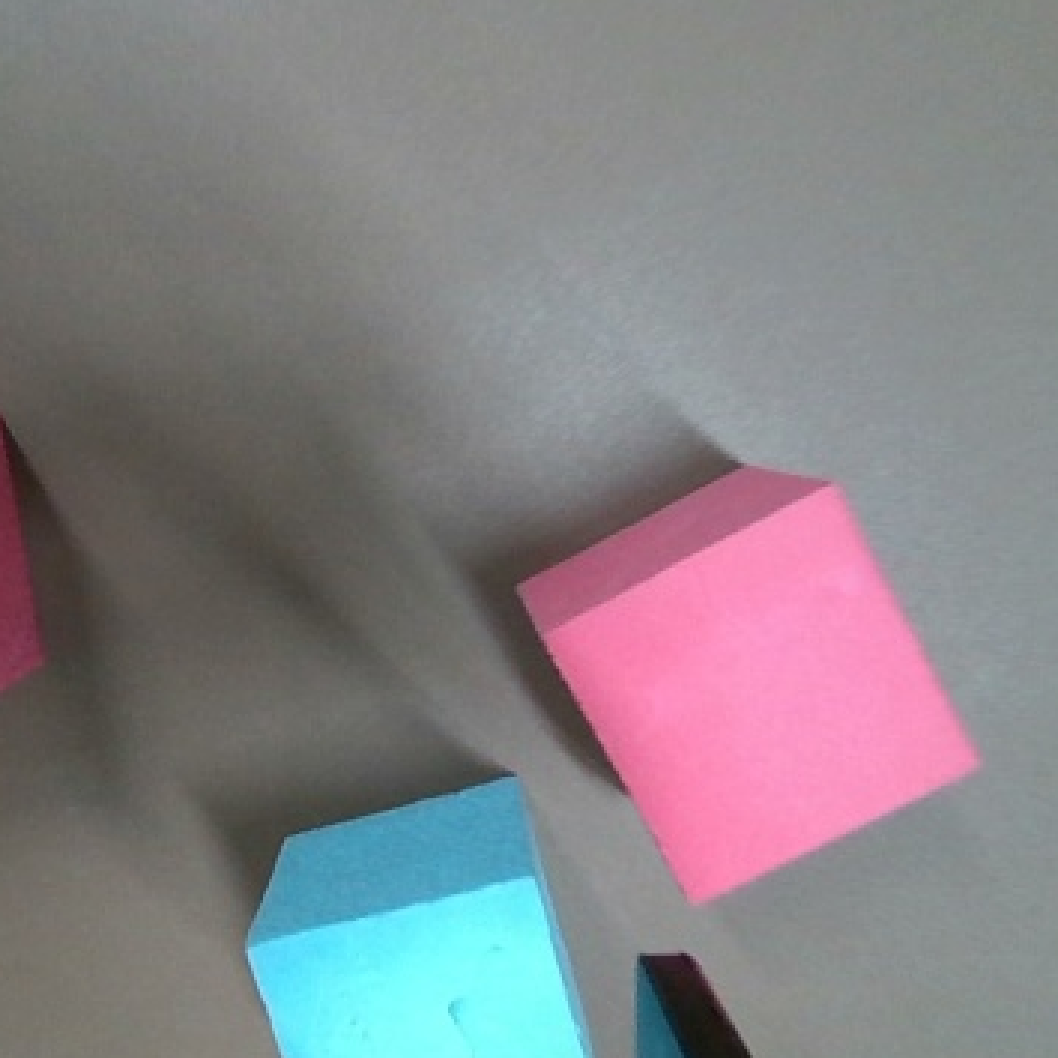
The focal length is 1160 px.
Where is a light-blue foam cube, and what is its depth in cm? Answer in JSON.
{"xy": [425, 1026], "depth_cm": 21.9}
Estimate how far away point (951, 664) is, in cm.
26.1
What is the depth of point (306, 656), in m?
0.270
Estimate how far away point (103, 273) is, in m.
0.261
